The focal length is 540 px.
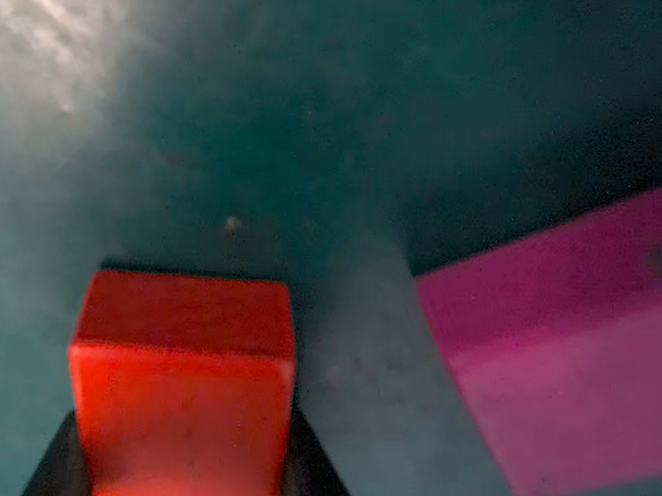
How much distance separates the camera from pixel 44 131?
65mm

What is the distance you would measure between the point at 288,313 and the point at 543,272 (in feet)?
0.104

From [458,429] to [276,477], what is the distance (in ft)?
0.109

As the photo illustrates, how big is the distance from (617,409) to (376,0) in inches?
2.16

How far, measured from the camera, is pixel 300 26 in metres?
0.062

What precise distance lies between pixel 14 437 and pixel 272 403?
0.059 metres

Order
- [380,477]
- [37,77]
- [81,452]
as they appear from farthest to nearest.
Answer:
[380,477] → [81,452] → [37,77]

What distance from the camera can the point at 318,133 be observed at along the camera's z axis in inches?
2.76

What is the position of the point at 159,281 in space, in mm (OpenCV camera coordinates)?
(-25, 5, 79)

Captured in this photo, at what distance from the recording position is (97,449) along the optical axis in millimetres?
81

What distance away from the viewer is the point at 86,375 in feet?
0.237

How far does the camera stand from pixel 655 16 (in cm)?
6.9

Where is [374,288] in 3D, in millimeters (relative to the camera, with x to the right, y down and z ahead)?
(5, 5, 86)

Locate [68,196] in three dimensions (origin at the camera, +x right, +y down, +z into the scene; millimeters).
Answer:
(-37, -6, 71)

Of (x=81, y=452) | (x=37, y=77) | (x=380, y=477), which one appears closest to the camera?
(x=37, y=77)

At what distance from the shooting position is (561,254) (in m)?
0.078

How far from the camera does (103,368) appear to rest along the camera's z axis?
2.83 inches

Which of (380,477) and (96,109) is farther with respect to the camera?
(380,477)

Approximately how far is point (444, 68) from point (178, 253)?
0.042 meters

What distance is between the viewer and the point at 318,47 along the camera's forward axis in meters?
0.064

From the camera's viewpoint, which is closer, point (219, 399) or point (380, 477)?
point (219, 399)

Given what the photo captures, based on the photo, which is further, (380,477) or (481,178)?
(380,477)
